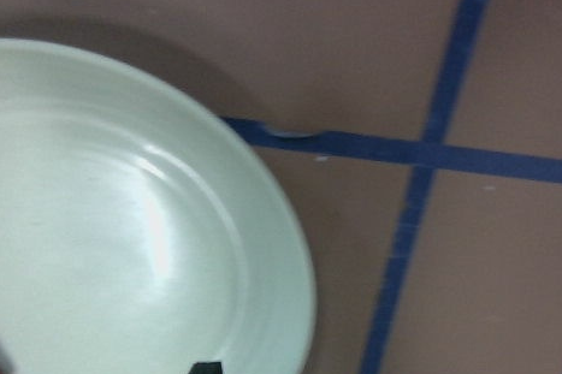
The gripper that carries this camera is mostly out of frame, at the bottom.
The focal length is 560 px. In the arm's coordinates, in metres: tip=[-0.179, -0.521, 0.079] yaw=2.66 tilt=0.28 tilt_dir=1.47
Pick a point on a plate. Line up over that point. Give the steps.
Plate: pixel (114, 249)
Spot straight below the gripper: (362, 241)
Offset right in the image ≈ -0.096 m
Offset up in the image ≈ 0.005 m
Image right, in the arm's axes = (cos(yaw), sin(yaw)) = (cos(2.66), sin(2.66)) = (-0.886, 0.463)
Image up, in the arm's axes = (-sin(yaw), cos(yaw)) = (-0.463, -0.886)
Move = offset right × image right + offset up × image up = -0.096 × (-0.886, 0.463) + 0.005 × (-0.463, -0.886) = (0.083, -0.049) m
Goal = tip + move = (-0.179, -0.521) + (0.083, -0.049) = (-0.096, -0.570) m
Distance to move = √(0.083² + (-0.049)²) = 0.096 m
Already lined up (within 0.02 m)? 0.096 ≥ 0.02, so no
